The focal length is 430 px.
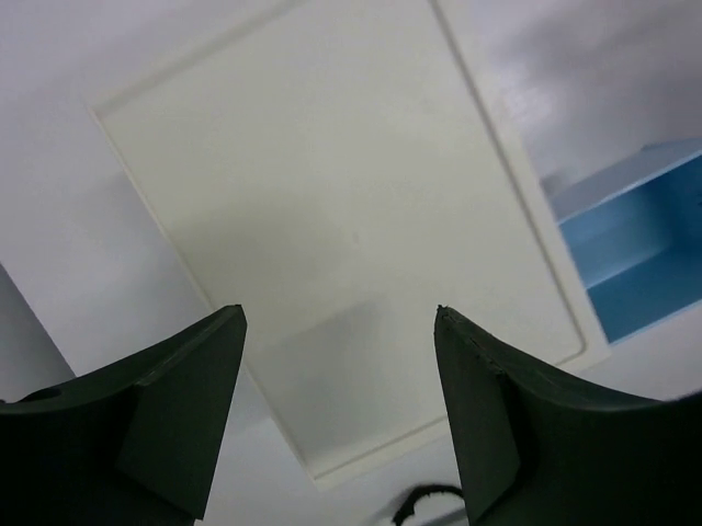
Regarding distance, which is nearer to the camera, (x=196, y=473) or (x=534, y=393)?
(x=534, y=393)

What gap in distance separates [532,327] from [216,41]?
0.664 feet

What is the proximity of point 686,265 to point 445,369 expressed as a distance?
21.3 cm

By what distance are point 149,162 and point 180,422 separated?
0.144 m

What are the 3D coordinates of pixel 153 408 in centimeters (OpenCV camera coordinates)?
(-4.1, 2.9, 8.6)

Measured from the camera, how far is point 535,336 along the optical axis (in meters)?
0.217

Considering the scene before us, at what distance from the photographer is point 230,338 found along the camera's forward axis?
0.448 ft

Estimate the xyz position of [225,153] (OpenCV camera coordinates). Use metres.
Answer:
(-0.061, -0.051, 0.201)

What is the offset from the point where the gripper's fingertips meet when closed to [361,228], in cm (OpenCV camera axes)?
(1.0, -3.5, 5.8)

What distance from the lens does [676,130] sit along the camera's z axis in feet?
1.158

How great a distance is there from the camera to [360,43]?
19.3cm

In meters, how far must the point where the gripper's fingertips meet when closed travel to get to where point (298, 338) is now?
0.072

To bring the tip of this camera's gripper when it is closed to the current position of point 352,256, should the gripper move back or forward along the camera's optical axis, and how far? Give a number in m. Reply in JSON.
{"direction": "forward", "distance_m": 0.060}

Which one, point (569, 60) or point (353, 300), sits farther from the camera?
point (569, 60)

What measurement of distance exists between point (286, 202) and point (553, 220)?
0.129m

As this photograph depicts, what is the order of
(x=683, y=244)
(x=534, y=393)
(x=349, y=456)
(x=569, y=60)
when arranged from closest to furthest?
(x=534, y=393), (x=349, y=456), (x=683, y=244), (x=569, y=60)

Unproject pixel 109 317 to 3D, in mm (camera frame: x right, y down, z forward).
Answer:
(-217, 47, 376)

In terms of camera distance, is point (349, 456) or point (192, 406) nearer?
point (192, 406)

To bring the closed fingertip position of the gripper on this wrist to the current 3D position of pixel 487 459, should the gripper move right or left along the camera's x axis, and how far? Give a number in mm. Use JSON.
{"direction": "right", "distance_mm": 35}

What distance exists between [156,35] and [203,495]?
0.351 metres

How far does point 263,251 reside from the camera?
20.8 cm

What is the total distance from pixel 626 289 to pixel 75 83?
0.435m

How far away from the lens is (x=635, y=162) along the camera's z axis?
0.853ft

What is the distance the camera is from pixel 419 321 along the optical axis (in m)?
0.215

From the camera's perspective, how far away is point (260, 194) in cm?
20.4

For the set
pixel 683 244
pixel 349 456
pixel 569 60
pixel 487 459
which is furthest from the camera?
pixel 569 60

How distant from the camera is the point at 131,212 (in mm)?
361
